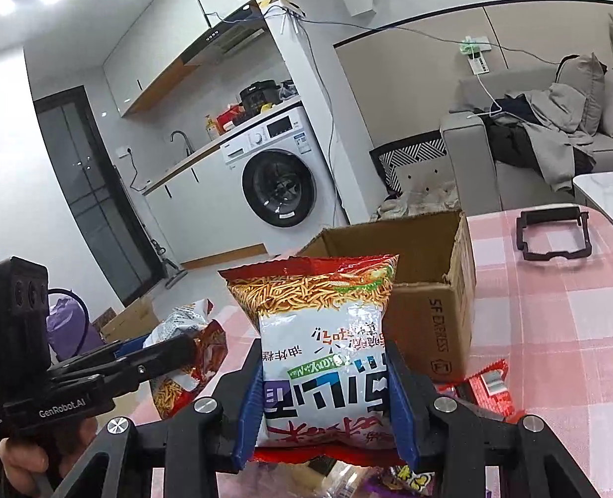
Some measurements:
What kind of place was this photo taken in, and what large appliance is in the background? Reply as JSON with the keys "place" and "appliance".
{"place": "home interior", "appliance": "front-loading washing machine"}
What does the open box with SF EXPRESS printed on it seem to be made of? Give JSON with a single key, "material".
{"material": "cardboard"}
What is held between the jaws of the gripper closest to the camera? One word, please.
Snack
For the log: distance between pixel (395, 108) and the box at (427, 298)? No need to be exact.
246 cm
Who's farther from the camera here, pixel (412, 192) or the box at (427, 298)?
pixel (412, 192)
